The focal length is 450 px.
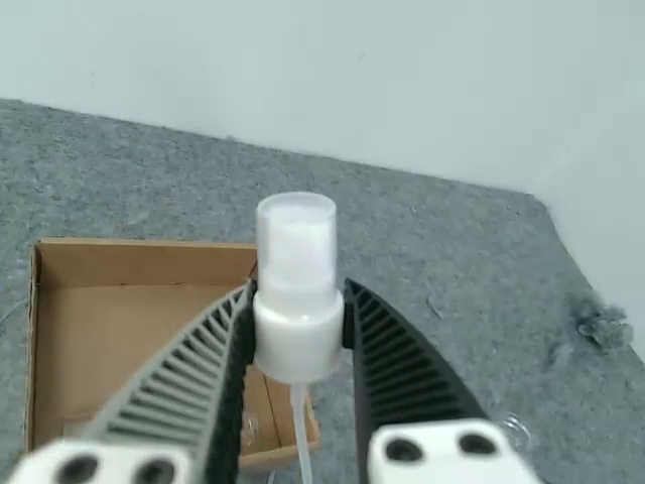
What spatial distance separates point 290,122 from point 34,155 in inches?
11.74

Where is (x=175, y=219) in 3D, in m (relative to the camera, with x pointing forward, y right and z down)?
(0.455, -0.146, -0.027)

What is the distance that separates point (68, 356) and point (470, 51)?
545 millimetres

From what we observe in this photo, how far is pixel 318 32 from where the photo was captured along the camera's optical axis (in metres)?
0.515

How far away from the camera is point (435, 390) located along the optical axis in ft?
0.291

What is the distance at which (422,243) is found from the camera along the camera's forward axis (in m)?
0.622

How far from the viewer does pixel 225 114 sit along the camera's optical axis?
570mm

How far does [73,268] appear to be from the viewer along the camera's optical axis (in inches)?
13.60

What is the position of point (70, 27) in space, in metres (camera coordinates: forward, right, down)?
(0.447, -0.247, -0.214)

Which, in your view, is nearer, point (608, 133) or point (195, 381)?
point (195, 381)

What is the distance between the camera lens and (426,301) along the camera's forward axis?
54.4cm

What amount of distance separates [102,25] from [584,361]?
693mm

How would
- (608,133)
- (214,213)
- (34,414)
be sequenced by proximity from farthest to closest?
(608,133), (214,213), (34,414)

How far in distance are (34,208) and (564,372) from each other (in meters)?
0.618

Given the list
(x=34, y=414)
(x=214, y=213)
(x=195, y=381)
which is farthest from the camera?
(x=214, y=213)

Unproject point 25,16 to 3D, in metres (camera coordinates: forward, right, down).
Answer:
(0.428, -0.280, -0.217)

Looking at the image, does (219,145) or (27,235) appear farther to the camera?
(219,145)

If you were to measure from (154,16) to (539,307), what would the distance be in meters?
0.607

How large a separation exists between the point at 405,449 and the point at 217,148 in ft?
1.724

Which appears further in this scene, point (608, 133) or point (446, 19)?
point (608, 133)

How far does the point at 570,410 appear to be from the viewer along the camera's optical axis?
21.13 inches

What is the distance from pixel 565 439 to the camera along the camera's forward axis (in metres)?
0.504

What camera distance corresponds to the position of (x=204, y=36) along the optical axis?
1.620 ft
